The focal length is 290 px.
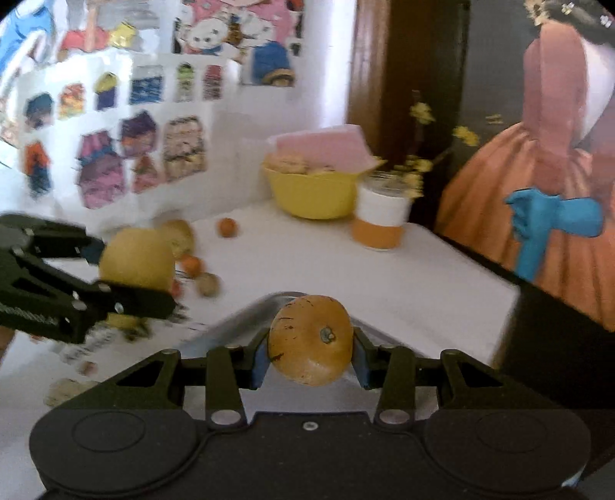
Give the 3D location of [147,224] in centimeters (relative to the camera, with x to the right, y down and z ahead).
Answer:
(-26.1, -6.6, 40.5)

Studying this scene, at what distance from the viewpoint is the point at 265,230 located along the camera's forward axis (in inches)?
18.18

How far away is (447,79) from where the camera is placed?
524 mm

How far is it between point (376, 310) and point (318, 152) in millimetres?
282

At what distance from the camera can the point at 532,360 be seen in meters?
0.553

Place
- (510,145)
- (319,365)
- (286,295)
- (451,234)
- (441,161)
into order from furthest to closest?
(451,234)
(441,161)
(510,145)
(286,295)
(319,365)

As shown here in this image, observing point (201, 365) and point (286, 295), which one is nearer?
point (201, 365)

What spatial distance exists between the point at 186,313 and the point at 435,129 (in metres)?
0.669

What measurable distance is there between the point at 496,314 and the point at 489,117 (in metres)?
0.462

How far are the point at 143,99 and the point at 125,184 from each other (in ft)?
0.418

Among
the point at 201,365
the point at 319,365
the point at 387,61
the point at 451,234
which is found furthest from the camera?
the point at 451,234

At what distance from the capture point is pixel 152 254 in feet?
0.544

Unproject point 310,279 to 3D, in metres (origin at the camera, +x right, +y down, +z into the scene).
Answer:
(0.000, 0.018, 0.361)

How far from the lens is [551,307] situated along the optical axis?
0.520m

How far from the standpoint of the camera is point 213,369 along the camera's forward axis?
3.05 inches

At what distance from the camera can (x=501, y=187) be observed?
540 mm

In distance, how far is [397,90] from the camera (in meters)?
0.494

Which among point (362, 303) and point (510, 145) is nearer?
point (362, 303)

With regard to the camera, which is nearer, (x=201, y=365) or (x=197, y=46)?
(x=201, y=365)

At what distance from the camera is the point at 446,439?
0.147 feet

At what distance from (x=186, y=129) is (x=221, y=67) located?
119mm

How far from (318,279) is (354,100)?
0.379 m

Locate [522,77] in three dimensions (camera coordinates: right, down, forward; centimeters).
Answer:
(46.0, -40.7, 39.0)
